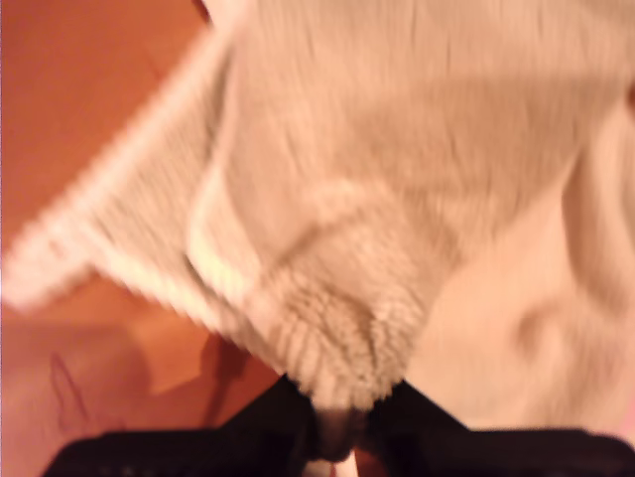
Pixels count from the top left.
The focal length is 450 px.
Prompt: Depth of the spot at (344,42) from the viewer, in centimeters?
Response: That's 17.1cm.

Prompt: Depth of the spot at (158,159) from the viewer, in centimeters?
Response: Somewhere near 16.3cm.

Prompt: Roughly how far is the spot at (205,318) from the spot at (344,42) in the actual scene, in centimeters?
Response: They're about 11.5cm apart.

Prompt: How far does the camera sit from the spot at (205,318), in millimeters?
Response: It's roughly 162mm from the lens.

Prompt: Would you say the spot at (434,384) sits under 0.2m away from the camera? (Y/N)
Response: Y.

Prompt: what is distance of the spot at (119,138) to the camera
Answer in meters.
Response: Somewhere near 0.169m.

